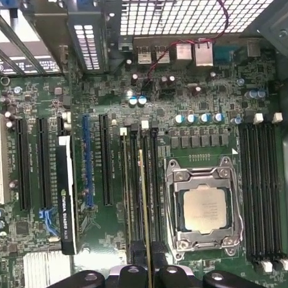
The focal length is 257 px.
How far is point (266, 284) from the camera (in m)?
0.266
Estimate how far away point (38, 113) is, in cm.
25.6
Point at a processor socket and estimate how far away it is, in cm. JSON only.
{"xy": [204, 212], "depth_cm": 25.6}
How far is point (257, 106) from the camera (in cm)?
26.9
